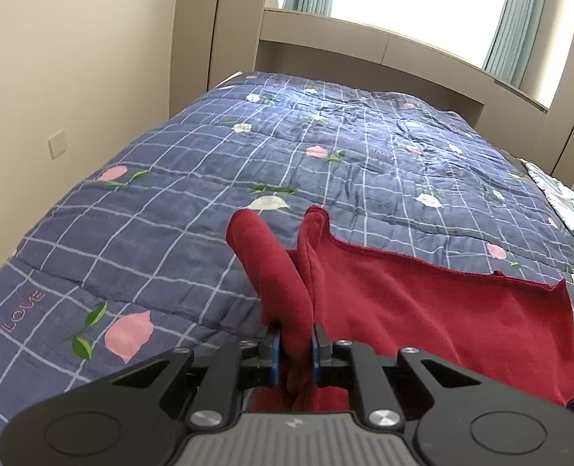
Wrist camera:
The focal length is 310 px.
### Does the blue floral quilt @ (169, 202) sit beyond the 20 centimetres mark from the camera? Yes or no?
Yes

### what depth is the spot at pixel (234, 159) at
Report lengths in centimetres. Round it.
About 48 centimetres from the camera.

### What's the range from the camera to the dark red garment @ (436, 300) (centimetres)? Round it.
I'd estimate 29 centimetres.

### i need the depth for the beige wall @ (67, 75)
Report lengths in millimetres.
That's 868 millimetres.

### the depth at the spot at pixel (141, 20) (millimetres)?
The spot at pixel (141, 20) sits about 1172 millimetres away.

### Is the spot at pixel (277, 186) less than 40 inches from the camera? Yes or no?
Yes

